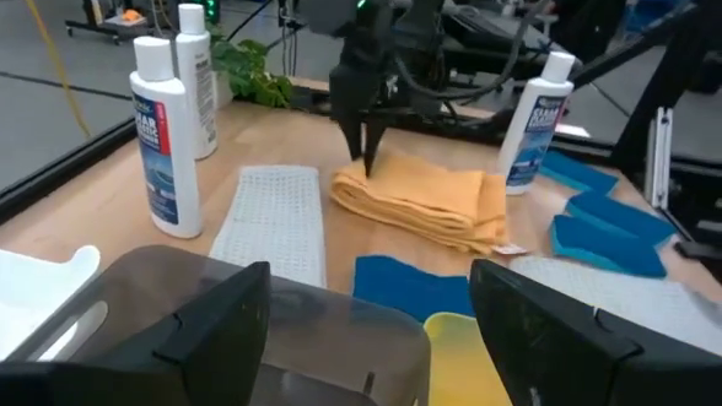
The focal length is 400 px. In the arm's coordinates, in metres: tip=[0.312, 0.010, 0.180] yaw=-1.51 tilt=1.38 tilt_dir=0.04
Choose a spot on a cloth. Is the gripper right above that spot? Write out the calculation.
Cloth: pixel (445, 204)
Going straight down, the gripper lands: below the image
Gap right in the image: about 0.130 m
Gap up in the image: about 0.288 m
Image right, in the arm's axes = (cos(yaw), sin(yaw)) = (cos(-1.51), sin(-1.51)) = (0.061, -0.998)
Image up, in the arm's axes = (-sin(yaw), cos(yaw)) = (0.998, 0.061)
Move = gap right * image right + gap up * image up = 0.130 * (0.061, -0.998) + 0.288 * (0.998, 0.061) = (0.295, -0.112) m
Target = tip + move = (0.312, 0.010) + (0.295, -0.112) = (0.607, -0.102) m
Length of the move = sqrt(0.295^2 + (-0.112)^2) = 0.316 m
Lined up (within 0.02 m)? 0.316 >= 0.02, so no
